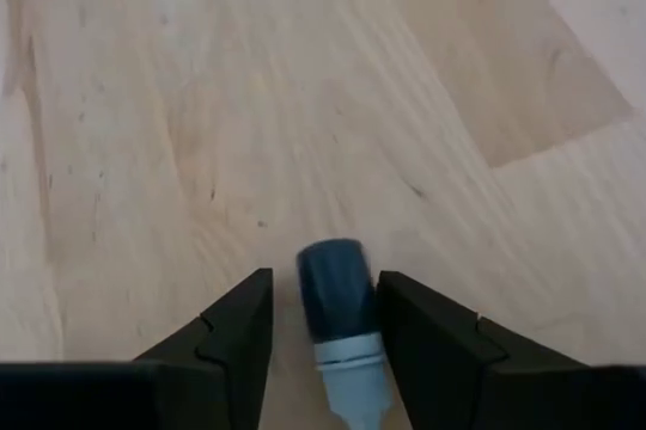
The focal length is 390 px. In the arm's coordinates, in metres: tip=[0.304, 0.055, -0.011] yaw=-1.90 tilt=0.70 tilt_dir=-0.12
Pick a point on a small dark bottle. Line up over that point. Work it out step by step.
Small dark bottle: at (335, 293)
Spot straight below the gripper: (324, 282)
Gap right in the picture ≈ 0.004 m
Gap up in the picture ≈ -0.006 m
Picture right, in the arm's axes = (cos(yaw), sin(yaw)) = (cos(-1.90), sin(-1.90)) = (-0.323, -0.946)
Picture up, in the arm's axes = (-sin(yaw), cos(yaw)) = (0.946, -0.323)
Move = gap right · picture right + gap up · picture up = 0.004 · (-0.323, -0.946) + (-0.006) · (0.946, -0.323) = (-0.007, -0.002) m
New position = tip + move = (0.304, 0.055) + (-0.007, -0.002) = (0.297, 0.053) m
Length of the move = √((-0.007)² + (-0.002)²) = 0.007 m
Lined up before moving (within 0.02 m)? 0.007 < 0.02, so yes
